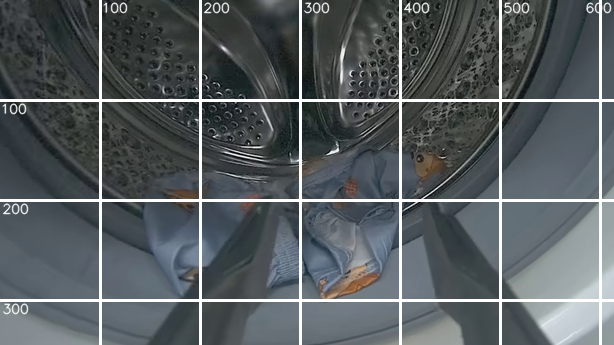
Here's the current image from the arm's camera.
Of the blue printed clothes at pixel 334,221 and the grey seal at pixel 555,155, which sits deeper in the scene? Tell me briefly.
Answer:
The blue printed clothes is the more distant one.
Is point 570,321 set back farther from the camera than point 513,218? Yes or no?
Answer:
Yes
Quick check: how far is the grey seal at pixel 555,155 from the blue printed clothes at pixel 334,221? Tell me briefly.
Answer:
They're about 14.4 cm apart.
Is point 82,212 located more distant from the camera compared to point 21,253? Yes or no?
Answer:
Yes
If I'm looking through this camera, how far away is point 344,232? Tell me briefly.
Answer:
Estimated at 24.7 cm.
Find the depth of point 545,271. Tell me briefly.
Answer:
Point 545,271 sits about 20.1 cm away.
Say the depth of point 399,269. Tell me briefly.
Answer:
I'd estimate 22.1 cm.
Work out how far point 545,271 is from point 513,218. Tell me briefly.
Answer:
I get 4.9 cm.
